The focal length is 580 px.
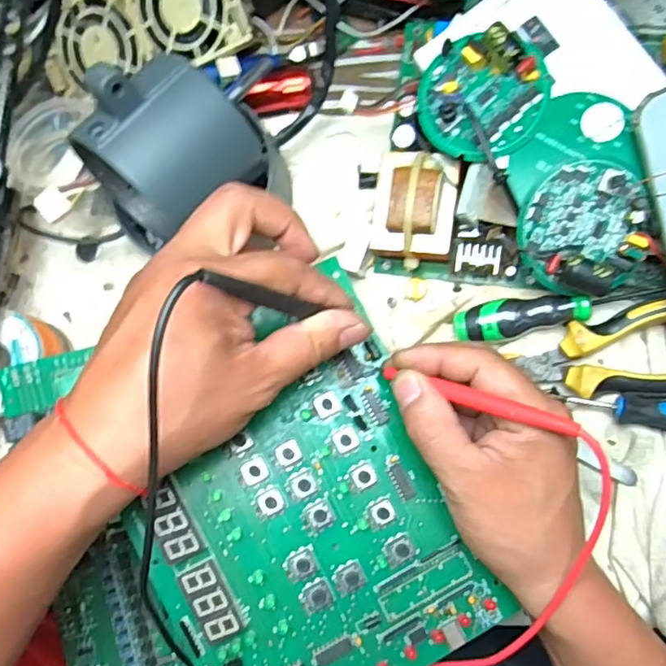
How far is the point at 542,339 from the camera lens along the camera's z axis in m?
0.34

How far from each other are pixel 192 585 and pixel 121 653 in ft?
0.34

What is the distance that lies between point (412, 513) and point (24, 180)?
342 mm

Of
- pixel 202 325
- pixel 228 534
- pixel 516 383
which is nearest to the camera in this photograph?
pixel 202 325

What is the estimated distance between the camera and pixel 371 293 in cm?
38.2

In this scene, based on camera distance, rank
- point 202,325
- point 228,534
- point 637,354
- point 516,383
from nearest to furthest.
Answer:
point 202,325 → point 516,383 → point 228,534 → point 637,354

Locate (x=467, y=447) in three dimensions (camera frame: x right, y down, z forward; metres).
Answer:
(0.064, 0.055, 0.265)

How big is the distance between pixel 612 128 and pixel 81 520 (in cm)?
32.0

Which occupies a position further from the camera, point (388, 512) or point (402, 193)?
point (402, 193)

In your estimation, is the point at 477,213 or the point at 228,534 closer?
the point at 228,534

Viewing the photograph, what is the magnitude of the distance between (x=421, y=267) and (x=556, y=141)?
0.337 feet

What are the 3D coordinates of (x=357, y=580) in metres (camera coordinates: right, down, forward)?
(0.013, 0.129, 0.286)

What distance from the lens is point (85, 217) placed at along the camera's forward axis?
42.6cm

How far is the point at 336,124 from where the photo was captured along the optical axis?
40.0 cm

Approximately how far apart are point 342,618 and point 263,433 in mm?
105

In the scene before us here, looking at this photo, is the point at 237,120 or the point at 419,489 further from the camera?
the point at 237,120

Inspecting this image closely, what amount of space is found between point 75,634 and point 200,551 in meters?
0.12

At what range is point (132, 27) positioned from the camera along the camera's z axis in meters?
0.40

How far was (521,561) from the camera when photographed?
0.26 meters

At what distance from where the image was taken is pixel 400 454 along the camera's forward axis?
1.006 ft

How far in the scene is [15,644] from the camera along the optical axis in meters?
0.24

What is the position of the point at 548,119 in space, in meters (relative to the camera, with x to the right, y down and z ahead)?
(0.118, -0.113, 0.321)

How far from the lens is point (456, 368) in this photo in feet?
0.91
